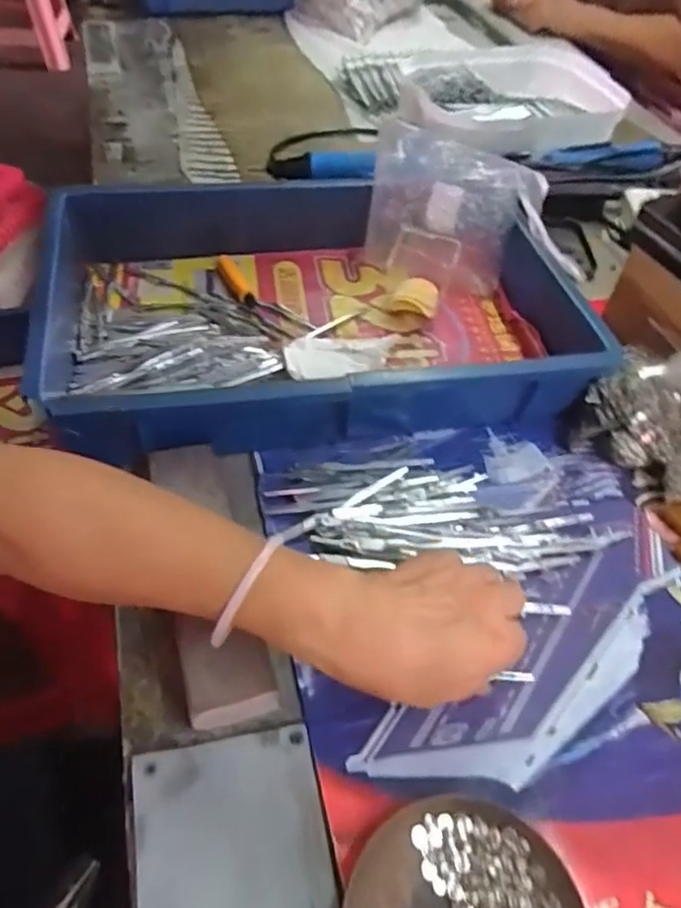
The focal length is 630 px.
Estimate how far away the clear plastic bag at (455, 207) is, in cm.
61.0
